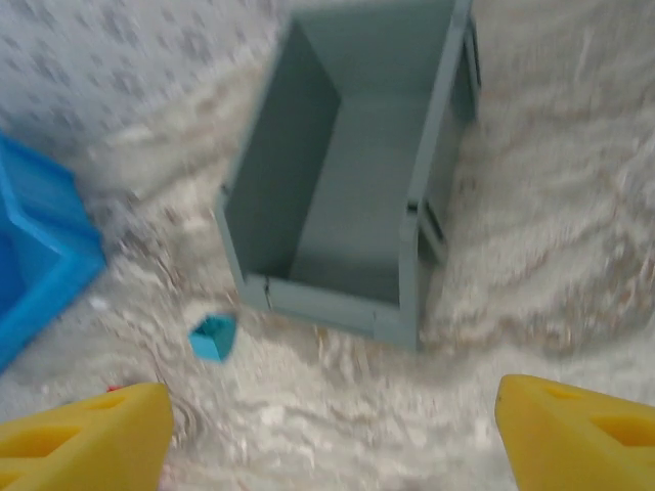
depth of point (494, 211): 327 millimetres
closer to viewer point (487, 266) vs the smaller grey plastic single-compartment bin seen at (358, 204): Point (487, 266)
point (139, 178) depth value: 521 millimetres
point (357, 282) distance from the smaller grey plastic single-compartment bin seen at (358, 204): 76 millimetres
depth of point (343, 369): 333 millimetres
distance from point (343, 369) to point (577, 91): 305 millimetres
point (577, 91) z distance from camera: 332 millimetres
